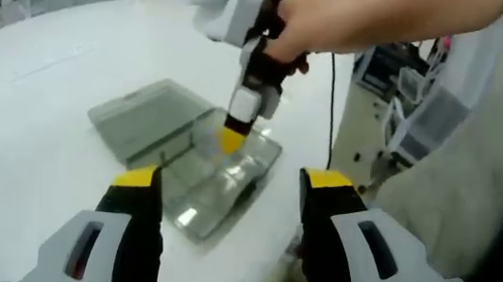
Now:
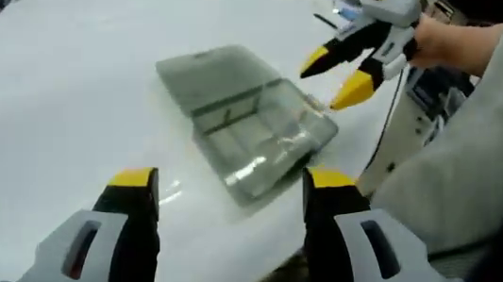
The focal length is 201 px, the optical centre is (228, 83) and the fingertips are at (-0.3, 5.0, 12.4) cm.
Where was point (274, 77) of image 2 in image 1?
[205, 108]
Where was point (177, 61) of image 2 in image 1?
[109, 106]
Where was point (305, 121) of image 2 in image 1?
[246, 146]
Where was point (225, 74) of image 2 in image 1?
[155, 114]
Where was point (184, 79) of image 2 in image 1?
[117, 125]
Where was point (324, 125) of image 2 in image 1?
[267, 148]
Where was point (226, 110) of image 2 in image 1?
[160, 152]
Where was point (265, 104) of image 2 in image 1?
[200, 137]
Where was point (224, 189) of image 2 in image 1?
[174, 229]
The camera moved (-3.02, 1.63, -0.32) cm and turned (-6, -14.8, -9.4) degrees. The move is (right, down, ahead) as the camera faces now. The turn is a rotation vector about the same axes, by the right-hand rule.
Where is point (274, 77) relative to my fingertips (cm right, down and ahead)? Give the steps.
Same point in image 1: (205, 108)
Lens distortion: small
With the camera's turn undone = (205, 108) rotated by (6, 14.8, 9.4) degrees = (255, 87)
Disparity in x = 255 - 274 = -19 px
Pixels from centre = 255 - 228 = 27 px
Depth = (focal length * move right - pixels from centre * move ahead) / disparity = (201 * (-3.02) - 27 * (-0.32)) / (-19) = (-607.02 - (-8.64)) / (-19) = -598.38 / (-19) = 31.5 cm
Right of the camera ~ 7.4 cm
Down from the camera ~ -0.9 cm
Offset = (right, down, depth) - fingertips = (7.4, -0.9, 31.5) - (-0.3, 5.0, 12.4) = (7.7, -5.9, 19.1) cm
Is that point where the fingertips would close? no
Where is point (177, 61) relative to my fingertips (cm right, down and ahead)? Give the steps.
Same point in image 1: (109, 106)
Lens distortion: too large to triangulate
Estimated depth ~ 31.1 cm
Right of the camera = (x - centre x) * depth / focal length = (177 - 228) * 31.1 / 201 = -7.9 cm
Down from the camera = (y - centre y) * depth / focal length = (61 - 83) * 31.1 / 201 = -3.4 cm
Offset = (right, down, depth) - fingertips = (-7.9, -3.4, 31.1) - (-0.3, 5.0, 12.4) = (-7.6, -8.4, 18.7) cm
Is that point where the fingertips would close? no
